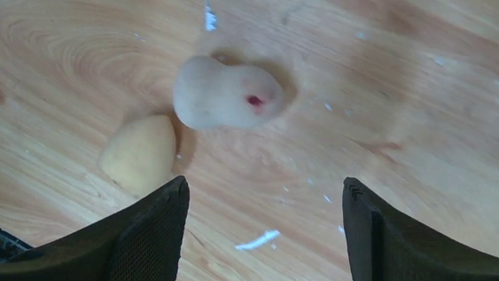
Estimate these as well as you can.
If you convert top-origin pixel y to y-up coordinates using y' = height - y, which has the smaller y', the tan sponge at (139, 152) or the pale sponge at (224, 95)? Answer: The tan sponge
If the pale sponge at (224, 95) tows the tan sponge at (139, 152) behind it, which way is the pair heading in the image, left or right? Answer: Right
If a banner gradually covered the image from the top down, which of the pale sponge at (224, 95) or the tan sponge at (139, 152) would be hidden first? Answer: The pale sponge
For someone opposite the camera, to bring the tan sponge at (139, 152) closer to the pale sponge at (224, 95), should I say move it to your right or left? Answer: Left
